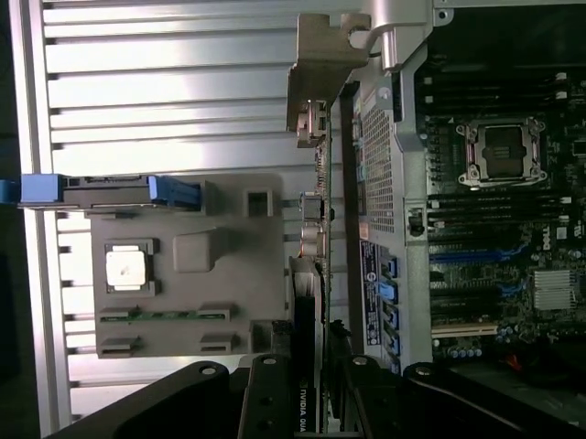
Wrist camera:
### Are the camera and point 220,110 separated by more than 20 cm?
Yes.

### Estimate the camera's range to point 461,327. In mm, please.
Roughly 398 mm.

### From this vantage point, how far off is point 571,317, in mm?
Roughly 411 mm.

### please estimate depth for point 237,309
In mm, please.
Roughly 416 mm.

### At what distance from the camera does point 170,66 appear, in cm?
Roughly 41.4 cm.

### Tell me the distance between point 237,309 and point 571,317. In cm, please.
Roughly 38.5 cm.

